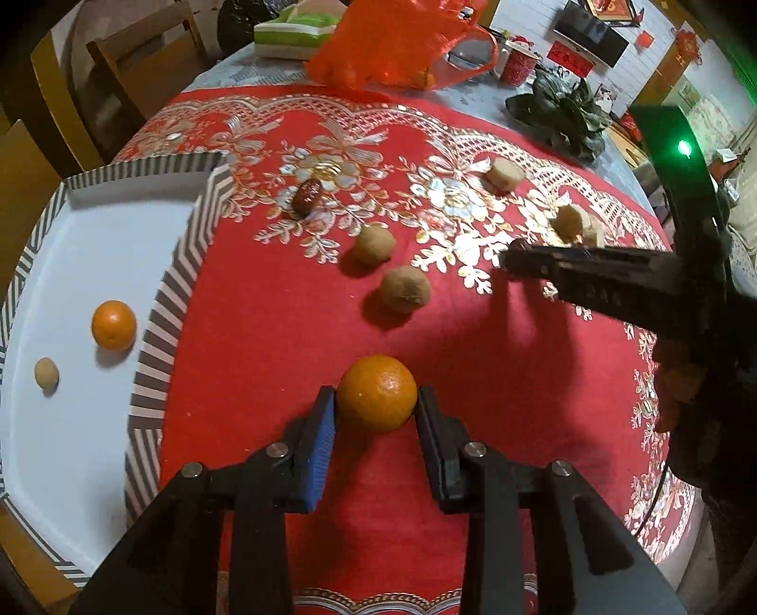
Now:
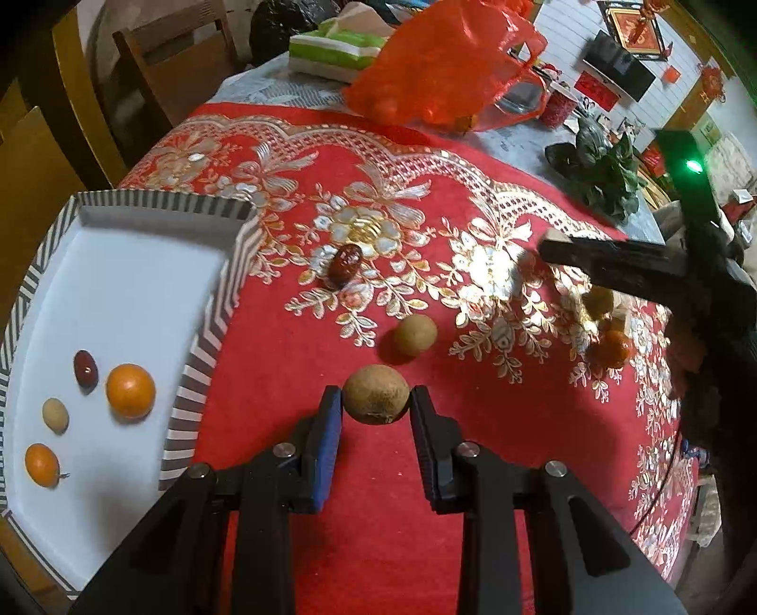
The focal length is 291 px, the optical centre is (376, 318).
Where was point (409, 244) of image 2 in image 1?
[368, 178]
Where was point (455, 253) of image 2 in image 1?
[413, 183]
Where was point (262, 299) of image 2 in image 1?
[234, 234]
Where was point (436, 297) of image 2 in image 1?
[396, 219]
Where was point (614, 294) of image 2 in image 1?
[582, 217]
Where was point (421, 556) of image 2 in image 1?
[404, 479]
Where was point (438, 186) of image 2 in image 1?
[395, 133]
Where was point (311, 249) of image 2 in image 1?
[277, 190]
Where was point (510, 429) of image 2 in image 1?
[485, 337]
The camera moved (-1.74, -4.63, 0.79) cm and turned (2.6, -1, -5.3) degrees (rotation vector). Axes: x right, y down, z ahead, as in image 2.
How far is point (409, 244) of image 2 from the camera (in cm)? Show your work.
Same point in image 1: (368, 178)
Lens distortion: too large to triangulate
Depth ≈ 21.0 cm
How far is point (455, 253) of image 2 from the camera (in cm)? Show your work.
Same point in image 1: (413, 183)
Lens distortion: too large to triangulate
Depth ≈ 21.4 cm
